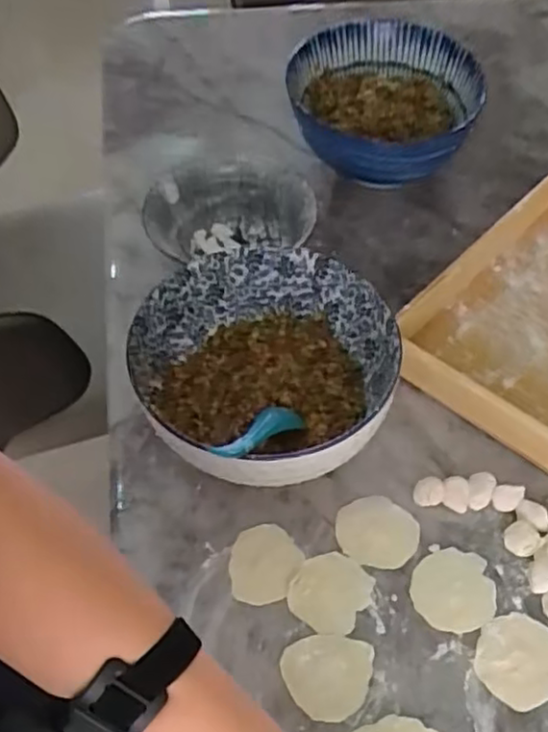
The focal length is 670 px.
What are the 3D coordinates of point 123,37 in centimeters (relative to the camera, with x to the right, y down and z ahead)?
(-17.2, -36.5, 96.7)

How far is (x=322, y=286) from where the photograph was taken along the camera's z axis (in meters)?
0.613

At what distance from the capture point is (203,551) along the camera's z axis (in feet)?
1.771

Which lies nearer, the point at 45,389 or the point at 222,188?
the point at 222,188

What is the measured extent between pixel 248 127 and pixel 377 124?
166mm

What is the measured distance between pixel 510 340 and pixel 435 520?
0.216 m

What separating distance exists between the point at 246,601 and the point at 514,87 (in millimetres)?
731

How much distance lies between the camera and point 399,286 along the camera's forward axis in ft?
2.416

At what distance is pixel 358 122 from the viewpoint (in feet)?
2.526

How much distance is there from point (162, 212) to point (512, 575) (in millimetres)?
461

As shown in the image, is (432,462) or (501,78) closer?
(432,462)

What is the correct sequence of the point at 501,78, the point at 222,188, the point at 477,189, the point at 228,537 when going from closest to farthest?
the point at 228,537 → the point at 222,188 → the point at 477,189 → the point at 501,78

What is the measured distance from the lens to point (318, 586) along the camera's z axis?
1.687 feet

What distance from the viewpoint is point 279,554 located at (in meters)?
0.537

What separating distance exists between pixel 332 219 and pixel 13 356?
1.307 feet

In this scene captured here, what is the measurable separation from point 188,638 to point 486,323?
471 millimetres

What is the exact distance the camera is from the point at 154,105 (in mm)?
889

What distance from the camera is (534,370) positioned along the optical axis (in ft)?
2.077

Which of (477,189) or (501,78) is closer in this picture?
(477,189)

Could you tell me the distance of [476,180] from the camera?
0.820 m

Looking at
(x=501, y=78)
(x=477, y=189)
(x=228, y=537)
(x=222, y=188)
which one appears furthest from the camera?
(x=501, y=78)

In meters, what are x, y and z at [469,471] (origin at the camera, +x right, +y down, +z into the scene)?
(0.176, 0.096, 0.581)

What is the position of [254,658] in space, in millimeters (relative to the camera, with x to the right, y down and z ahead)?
(-16, 224, 478)
